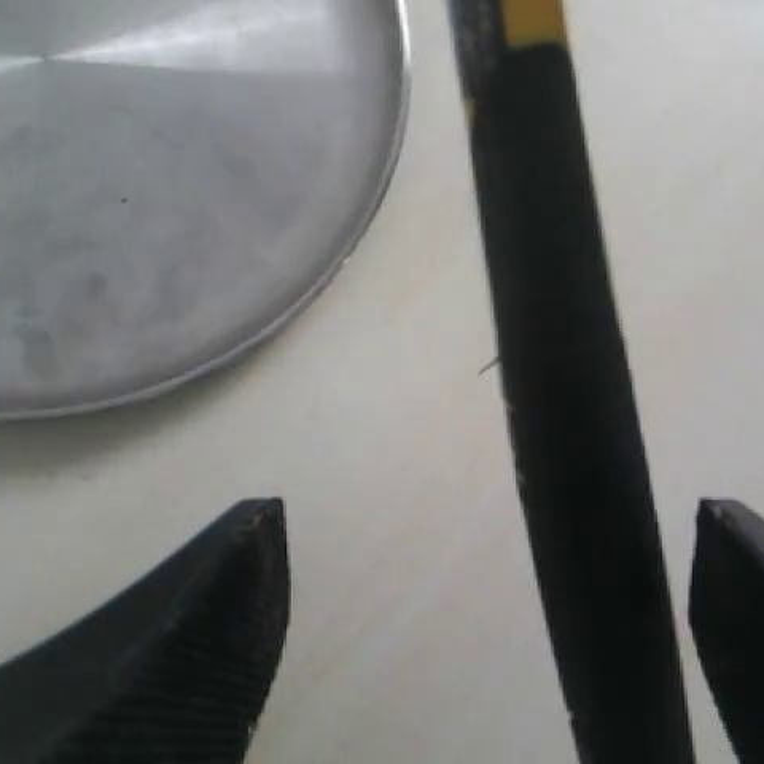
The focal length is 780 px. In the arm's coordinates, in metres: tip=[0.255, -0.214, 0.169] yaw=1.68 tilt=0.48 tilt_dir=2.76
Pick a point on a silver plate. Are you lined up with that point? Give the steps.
Silver plate: pixel (188, 155)
Going straight down, the gripper lands at: (372, 458)
Offset right in the image ≈ -0.070 m
Offset up in the image ≈ 0.114 m
Image right, in the arm's axes = (cos(yaw), sin(yaw)) = (cos(1.68), sin(1.68)) = (-0.109, 0.994)
Image up, in the arm's axes = (-sin(yaw), cos(yaw)) = (-0.994, -0.109)
Move = offset right × image right + offset up × image up = -0.070 × (-0.109, 0.994) + 0.114 × (-0.994, -0.109) = (-0.106, -0.082) m
Target = tip + move = (0.255, -0.214) + (-0.106, -0.082) = (0.149, -0.296) m
Length of the move = √((-0.106)² + (-0.082)²) = 0.134 m
Lined up (within 0.02 m)? 0.134 ≥ 0.02, so no
